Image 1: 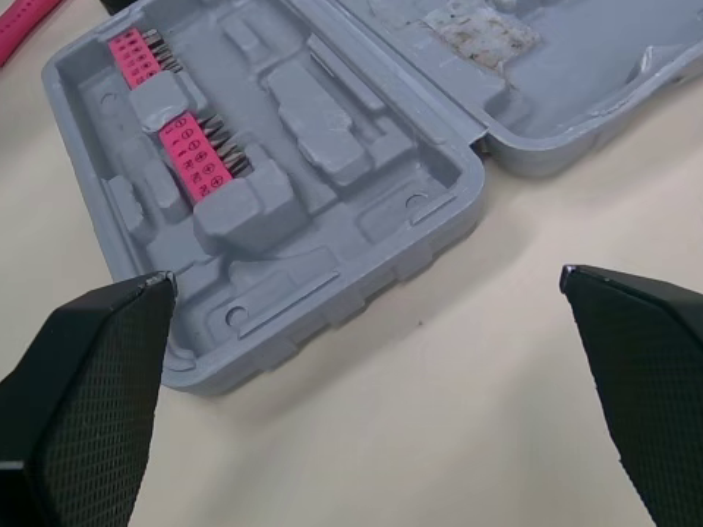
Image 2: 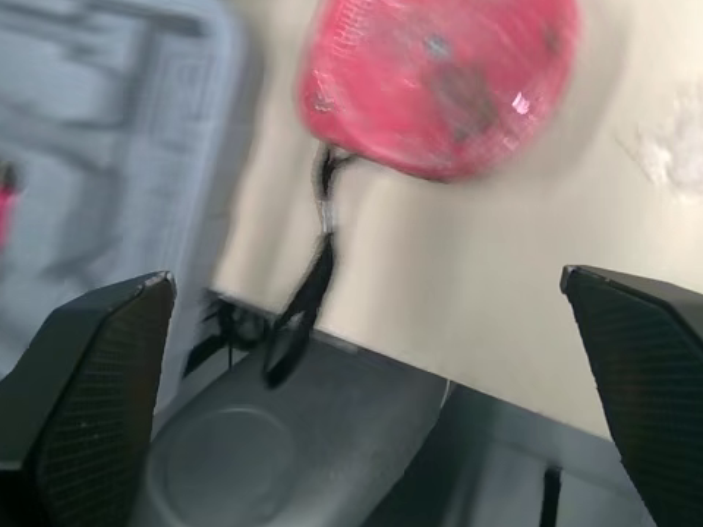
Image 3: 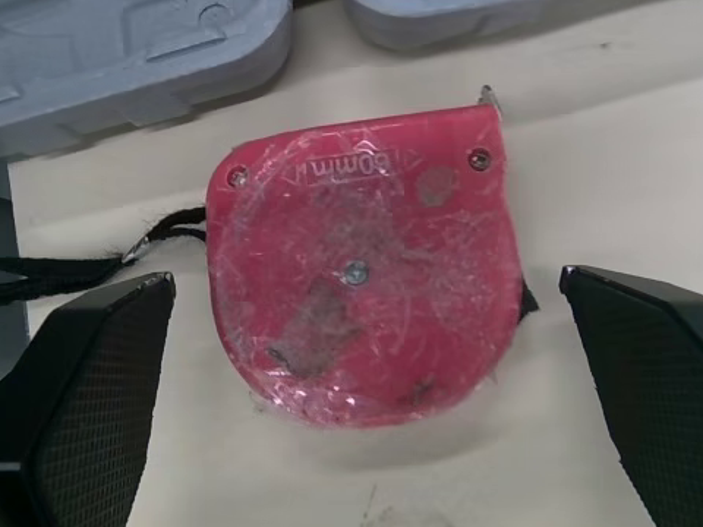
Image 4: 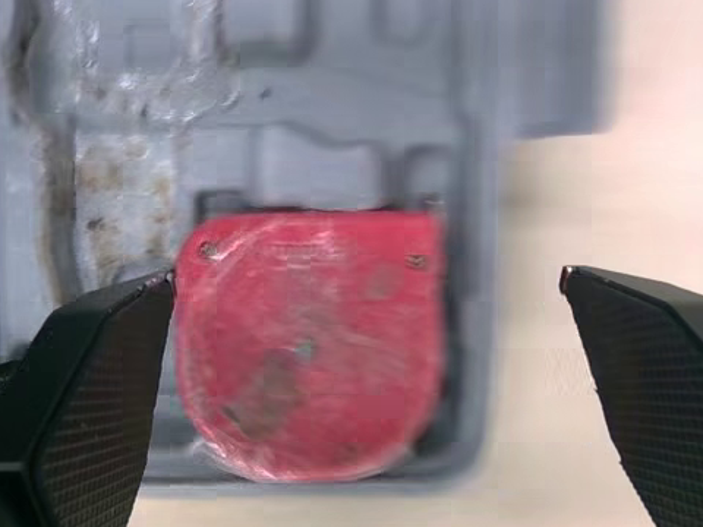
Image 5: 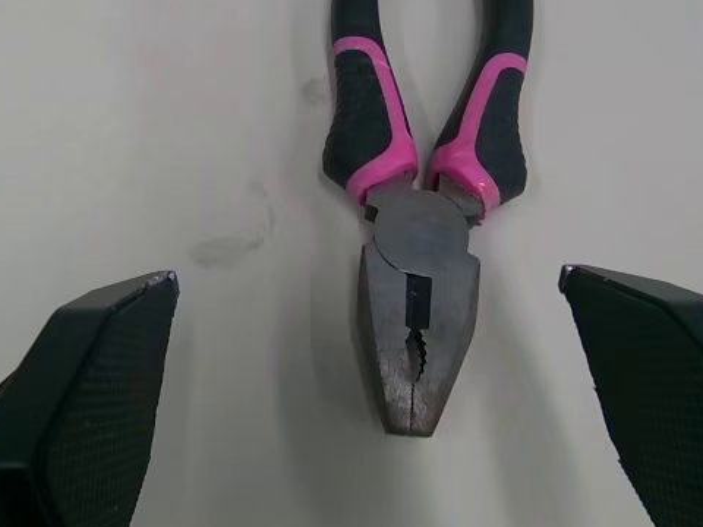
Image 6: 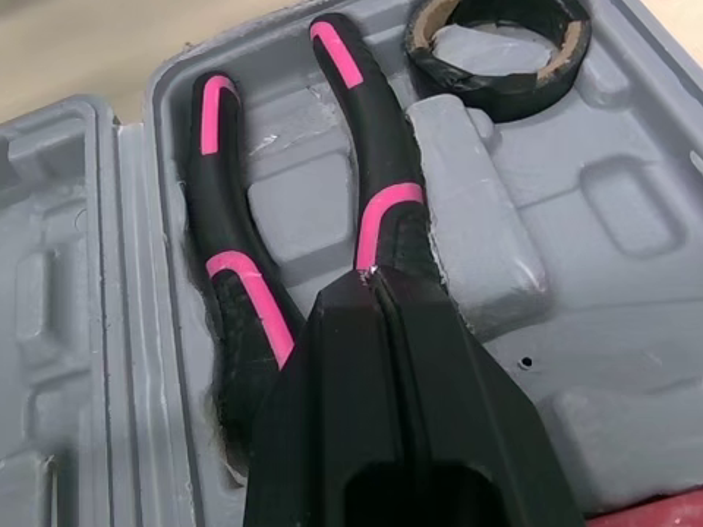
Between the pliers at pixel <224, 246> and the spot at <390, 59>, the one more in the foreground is the pliers at pixel <224, 246>.
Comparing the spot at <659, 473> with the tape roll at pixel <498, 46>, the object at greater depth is the tape roll at pixel <498, 46>.
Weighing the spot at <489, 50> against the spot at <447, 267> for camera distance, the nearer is the spot at <447, 267>.
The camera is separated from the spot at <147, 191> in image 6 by 0.139m.
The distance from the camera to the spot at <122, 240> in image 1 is 0.203m.
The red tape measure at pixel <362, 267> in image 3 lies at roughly 0.103m from the camera.
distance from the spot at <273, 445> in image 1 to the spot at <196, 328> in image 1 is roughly 0.043m
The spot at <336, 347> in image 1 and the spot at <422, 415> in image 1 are 0.033m apart.
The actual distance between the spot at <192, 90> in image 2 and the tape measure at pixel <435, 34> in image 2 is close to 0.064m.
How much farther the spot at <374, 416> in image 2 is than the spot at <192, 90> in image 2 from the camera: 0.113m.
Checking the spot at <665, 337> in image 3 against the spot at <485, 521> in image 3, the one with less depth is the spot at <665, 337> in image 3.
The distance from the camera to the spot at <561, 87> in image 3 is 0.122m.
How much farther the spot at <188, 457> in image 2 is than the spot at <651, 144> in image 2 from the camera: 0.114m.
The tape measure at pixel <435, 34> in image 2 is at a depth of 0.128m.
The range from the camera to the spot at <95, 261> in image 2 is 0.163m.
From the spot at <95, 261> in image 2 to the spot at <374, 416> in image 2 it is 0.145m.
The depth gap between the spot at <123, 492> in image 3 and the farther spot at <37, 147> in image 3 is 0.040m.
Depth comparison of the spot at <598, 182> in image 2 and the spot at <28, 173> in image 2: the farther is the spot at <28, 173> in image 2.
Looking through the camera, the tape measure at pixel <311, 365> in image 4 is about 0.130m away.
